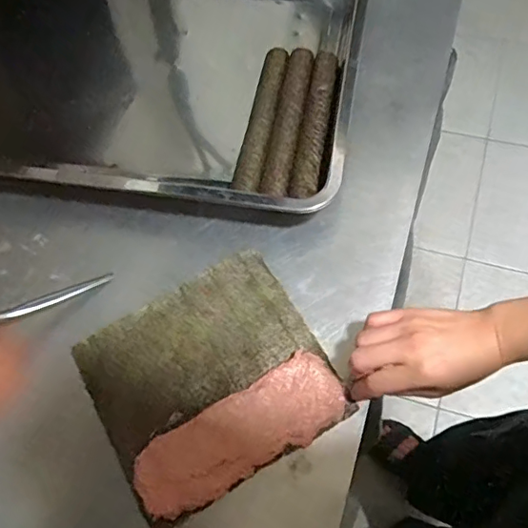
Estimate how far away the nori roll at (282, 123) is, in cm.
59.2
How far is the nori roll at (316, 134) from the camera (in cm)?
59.1
